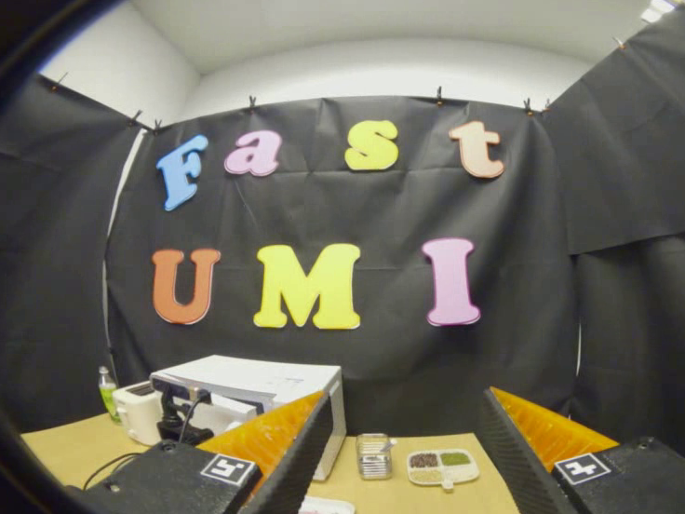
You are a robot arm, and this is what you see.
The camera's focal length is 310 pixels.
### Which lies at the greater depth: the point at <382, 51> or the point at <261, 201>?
the point at <382, 51>

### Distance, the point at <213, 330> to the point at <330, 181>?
approximately 700 mm

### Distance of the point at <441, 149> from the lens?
approximately 988 mm

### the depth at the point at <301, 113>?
approximately 1092 mm

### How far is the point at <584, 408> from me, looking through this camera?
approximately 611 mm

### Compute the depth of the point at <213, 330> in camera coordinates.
approximately 935 mm

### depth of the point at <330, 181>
approximately 1015 mm

